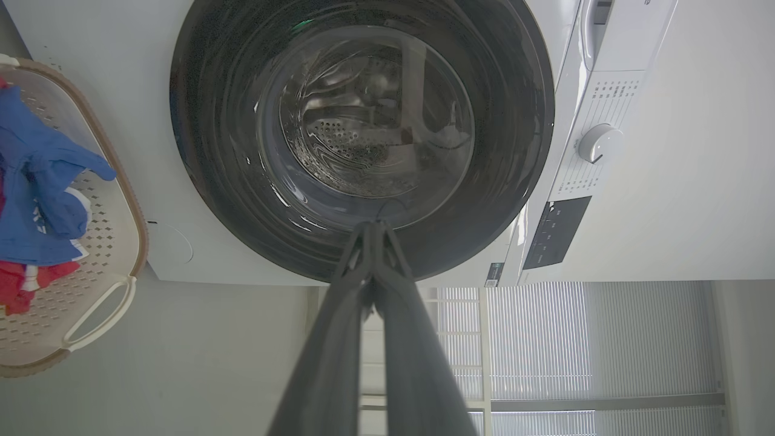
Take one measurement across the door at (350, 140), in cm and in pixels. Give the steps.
Actual size ≈ 49.1 cm
Endpoints: (176, 140), (550, 140)
Size in the image = 550 − 176 = 374 px
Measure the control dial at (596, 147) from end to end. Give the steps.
Actual size ≈ 5.8 cm
Endpoints: (589, 161), (610, 124)
Size in the image = √((610 − 589)² + (161 − 124)²) = 43 px
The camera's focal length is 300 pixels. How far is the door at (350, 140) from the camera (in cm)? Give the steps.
Distance = focal length × actual size ÷ size in the image = 300 × 49.1 ÷ 374 = 39.4 cm
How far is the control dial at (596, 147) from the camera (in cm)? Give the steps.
Distance = focal length × actual size ÷ size in the image = 300 × 5.8 ÷ 43 = 40.5 cm
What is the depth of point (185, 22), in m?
0.32
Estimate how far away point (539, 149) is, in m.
0.39
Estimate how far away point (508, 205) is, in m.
0.43
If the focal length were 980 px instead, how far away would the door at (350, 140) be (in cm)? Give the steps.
Distance = focal length × actual size ÷ size in the image = 980 × 49.1 ÷ 374 = 128.7 cm
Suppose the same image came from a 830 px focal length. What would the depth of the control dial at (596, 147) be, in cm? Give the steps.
Distance = focal length × actual size ÷ size in the image = 830 × 5.8 ÷ 43 = 112.0 cm
